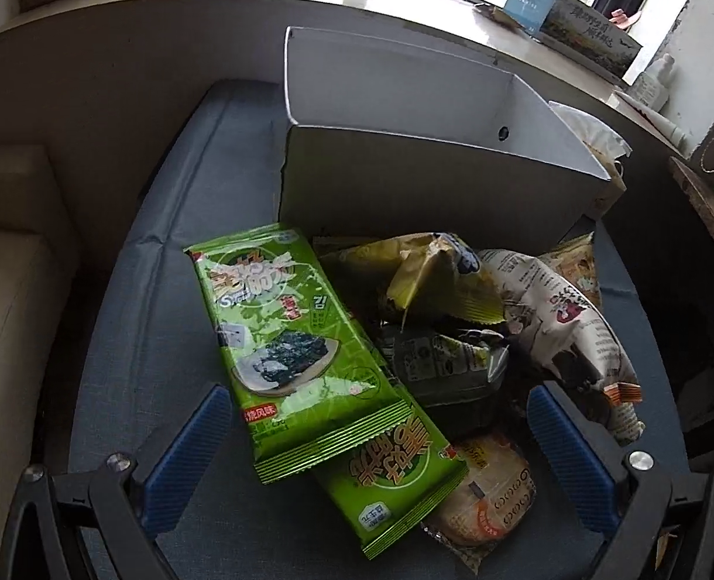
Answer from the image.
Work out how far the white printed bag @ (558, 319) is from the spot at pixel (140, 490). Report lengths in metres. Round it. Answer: 0.22 meters
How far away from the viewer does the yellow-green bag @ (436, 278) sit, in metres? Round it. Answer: 0.18 meters
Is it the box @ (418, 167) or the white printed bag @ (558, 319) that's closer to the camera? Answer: The white printed bag
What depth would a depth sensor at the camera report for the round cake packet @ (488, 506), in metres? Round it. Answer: 0.19 meters
